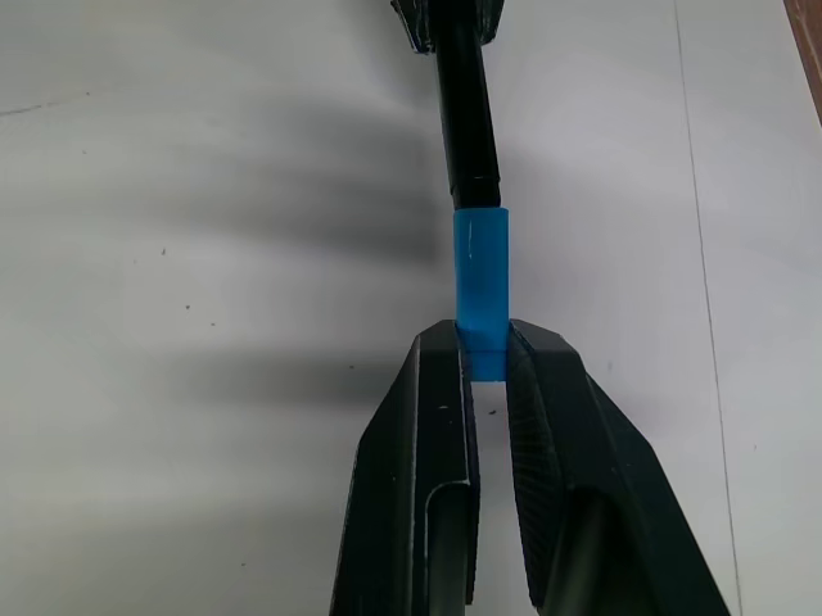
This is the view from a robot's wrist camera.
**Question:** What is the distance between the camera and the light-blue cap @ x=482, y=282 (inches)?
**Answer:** around 3.7 in

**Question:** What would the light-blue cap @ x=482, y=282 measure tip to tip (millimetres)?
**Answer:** around 32 mm

